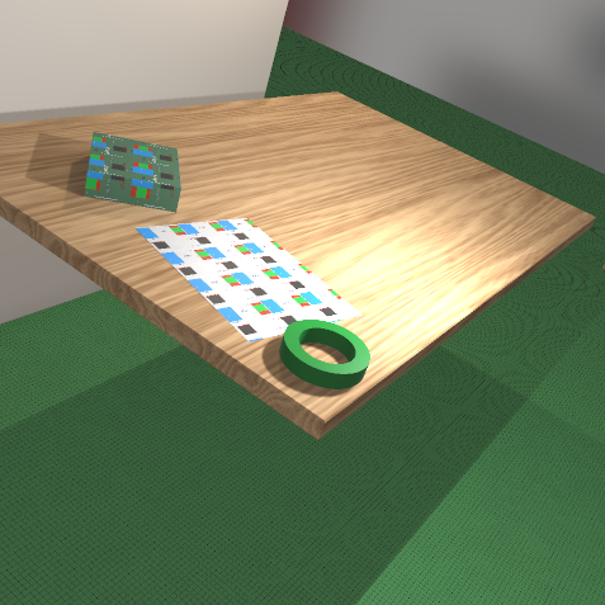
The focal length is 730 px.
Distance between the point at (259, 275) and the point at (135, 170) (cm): 27.6 centimeters
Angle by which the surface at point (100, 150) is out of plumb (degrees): 90°
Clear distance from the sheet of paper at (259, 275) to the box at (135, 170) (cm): 3.6 centimeters
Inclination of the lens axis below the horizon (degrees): 30°
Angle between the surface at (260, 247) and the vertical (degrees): 90°
